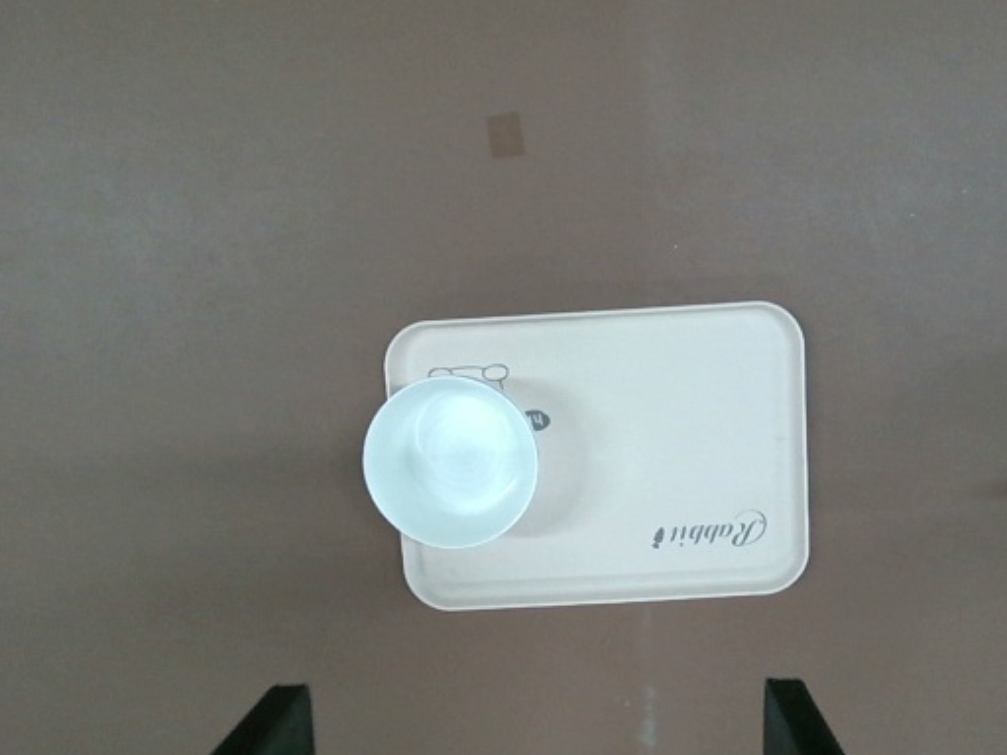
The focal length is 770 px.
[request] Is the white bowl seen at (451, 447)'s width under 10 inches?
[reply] yes
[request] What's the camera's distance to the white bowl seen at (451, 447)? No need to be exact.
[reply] 22 inches.
